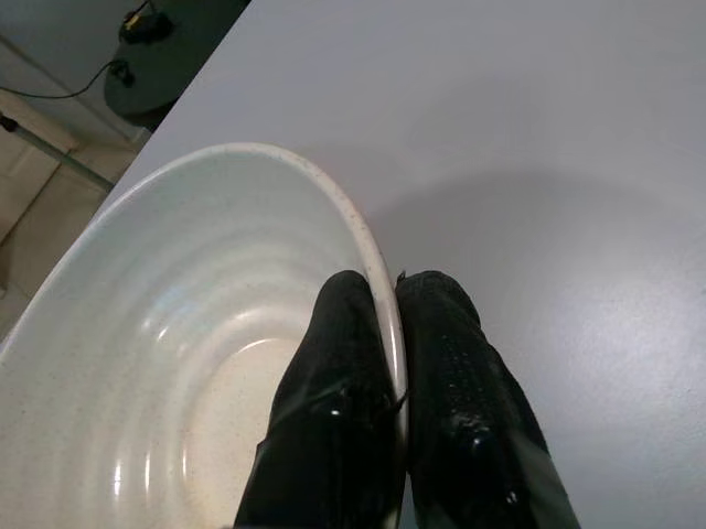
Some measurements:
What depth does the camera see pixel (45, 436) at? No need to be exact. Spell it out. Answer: one hundred forty-eight millimetres
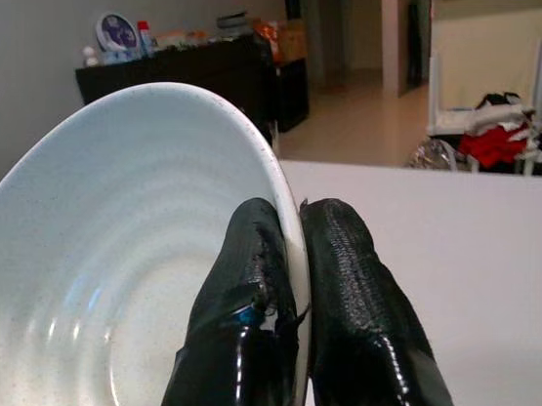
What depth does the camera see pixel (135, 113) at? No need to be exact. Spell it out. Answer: one hundred thirty-nine millimetres
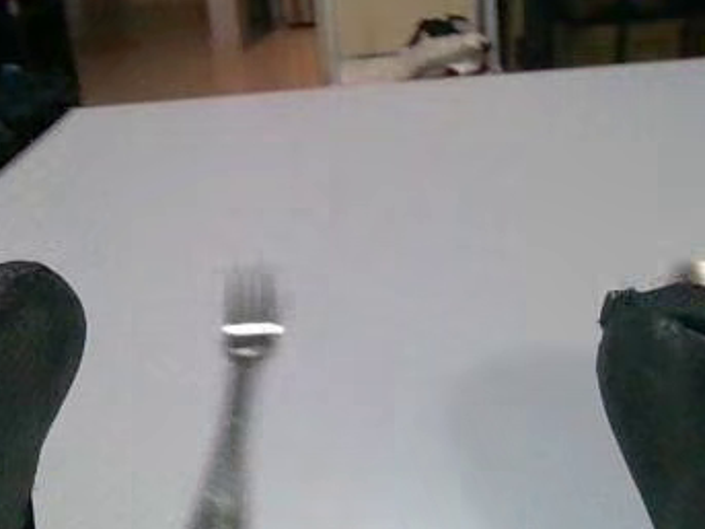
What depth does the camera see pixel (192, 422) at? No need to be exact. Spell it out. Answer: three hundred fifty-four millimetres
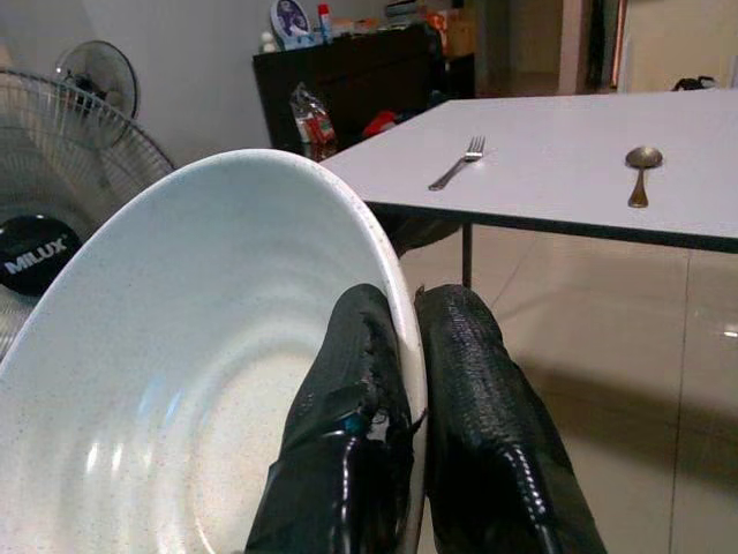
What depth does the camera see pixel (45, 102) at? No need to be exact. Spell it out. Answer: four hundred seventy millimetres
